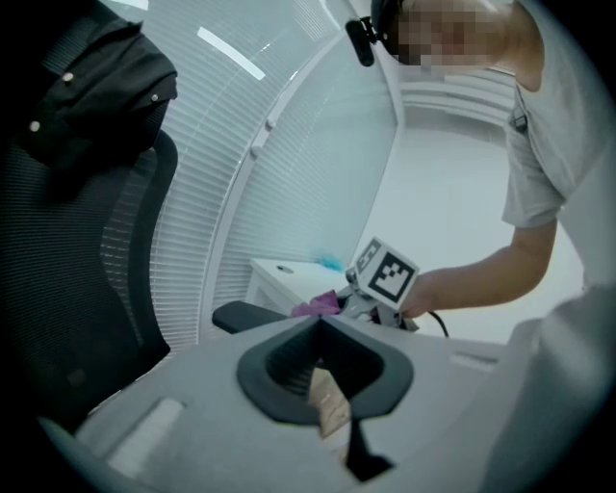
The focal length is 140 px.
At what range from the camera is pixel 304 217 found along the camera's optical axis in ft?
2.31

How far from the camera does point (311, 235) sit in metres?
0.79

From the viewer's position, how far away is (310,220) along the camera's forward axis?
743mm

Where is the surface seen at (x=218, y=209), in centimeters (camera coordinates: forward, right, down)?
(40.0, -29.3, -11.0)

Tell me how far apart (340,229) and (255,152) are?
2.419 feet

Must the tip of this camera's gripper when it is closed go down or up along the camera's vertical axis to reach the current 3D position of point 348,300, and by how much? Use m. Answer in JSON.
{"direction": "down", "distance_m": 0.035}

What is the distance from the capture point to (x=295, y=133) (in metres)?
0.50

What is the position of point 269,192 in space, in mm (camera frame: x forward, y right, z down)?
(521, -160, -199)

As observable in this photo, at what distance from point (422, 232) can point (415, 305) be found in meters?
1.29

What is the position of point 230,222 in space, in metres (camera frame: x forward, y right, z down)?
(0.424, -0.259, -0.069)

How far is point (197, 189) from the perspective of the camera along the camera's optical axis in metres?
0.34

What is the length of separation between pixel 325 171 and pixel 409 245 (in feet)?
3.28

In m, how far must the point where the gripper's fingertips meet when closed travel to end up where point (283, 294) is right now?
0.32

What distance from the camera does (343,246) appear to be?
3.643 feet

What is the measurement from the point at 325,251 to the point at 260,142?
71.7 cm

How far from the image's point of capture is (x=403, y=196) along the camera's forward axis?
49.32 inches

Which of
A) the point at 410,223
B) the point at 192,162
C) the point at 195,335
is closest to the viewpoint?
the point at 192,162

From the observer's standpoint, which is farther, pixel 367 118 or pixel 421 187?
pixel 421 187

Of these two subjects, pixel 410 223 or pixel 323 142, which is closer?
pixel 323 142

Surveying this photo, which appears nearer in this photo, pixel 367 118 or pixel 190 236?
pixel 190 236

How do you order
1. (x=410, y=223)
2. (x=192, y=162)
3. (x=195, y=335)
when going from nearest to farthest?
(x=192, y=162) < (x=195, y=335) < (x=410, y=223)

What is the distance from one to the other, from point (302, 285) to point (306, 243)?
35.6 centimetres

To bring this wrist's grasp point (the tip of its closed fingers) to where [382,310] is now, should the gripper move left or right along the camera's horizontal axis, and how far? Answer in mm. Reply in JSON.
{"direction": "right", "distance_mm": 83}

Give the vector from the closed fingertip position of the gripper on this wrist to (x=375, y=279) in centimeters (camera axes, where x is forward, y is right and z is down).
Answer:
(5.4, 6.9, -1.1)

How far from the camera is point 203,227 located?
38.4 cm

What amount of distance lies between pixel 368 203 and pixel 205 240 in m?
1.22

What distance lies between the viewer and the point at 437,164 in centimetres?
113.8
